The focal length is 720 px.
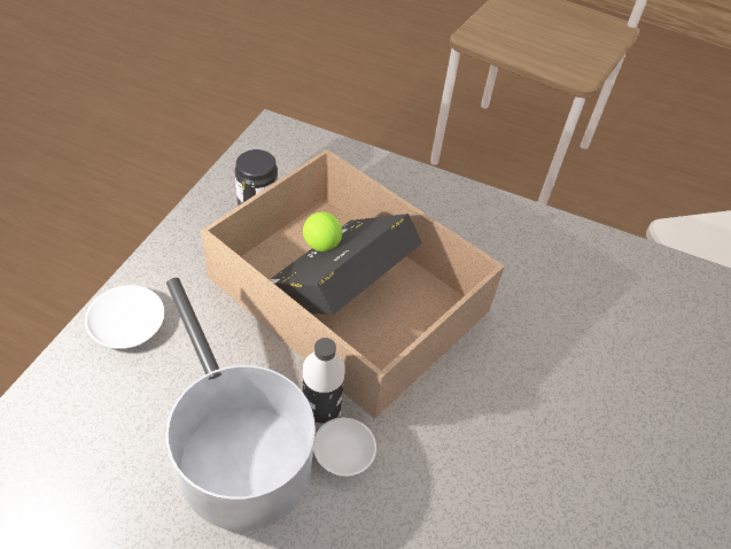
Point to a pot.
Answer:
(238, 438)

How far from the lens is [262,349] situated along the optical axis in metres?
1.187

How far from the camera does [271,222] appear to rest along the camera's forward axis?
1323 millimetres

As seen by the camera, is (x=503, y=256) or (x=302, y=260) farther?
(x=503, y=256)

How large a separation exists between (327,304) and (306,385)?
13.6 centimetres

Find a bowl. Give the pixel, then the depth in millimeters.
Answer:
[344, 447], 1082 millimeters

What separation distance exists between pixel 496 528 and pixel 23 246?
1.650m

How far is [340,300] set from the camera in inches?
43.99

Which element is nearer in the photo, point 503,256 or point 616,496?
point 616,496

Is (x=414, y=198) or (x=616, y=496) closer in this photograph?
(x=616, y=496)

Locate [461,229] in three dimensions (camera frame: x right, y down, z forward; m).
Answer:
(0.183, -0.087, 1.402)

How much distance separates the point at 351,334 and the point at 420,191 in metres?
0.386

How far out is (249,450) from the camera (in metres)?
1.064

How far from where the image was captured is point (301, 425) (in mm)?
1064

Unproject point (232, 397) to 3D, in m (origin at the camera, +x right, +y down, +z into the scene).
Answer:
(-0.201, 0.186, 1.082)

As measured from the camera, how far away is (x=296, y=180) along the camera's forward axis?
4.299 feet

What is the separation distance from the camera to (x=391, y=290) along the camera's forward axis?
128.7 cm

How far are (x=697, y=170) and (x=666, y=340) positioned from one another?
4.801 feet

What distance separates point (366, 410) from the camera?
1.124m

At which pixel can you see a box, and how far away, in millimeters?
(348, 263), 1127 millimeters
